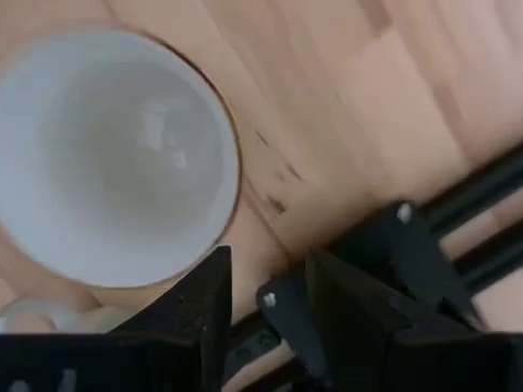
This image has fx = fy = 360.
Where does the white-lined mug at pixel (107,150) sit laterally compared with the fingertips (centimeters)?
9.9 to the left
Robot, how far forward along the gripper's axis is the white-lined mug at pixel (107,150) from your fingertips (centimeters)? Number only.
13.7
